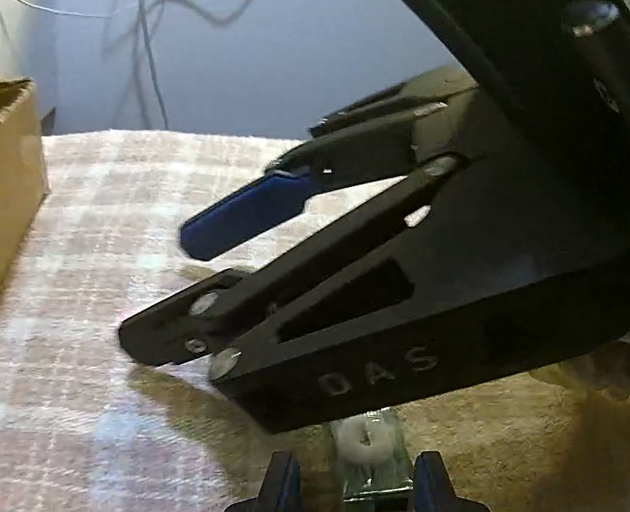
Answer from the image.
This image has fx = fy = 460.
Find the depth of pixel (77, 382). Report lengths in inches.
5
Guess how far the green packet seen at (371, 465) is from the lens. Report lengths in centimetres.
12
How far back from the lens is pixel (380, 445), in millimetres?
129
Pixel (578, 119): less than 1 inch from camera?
nope
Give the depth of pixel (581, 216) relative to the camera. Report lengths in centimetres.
6
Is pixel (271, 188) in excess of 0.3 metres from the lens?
nope
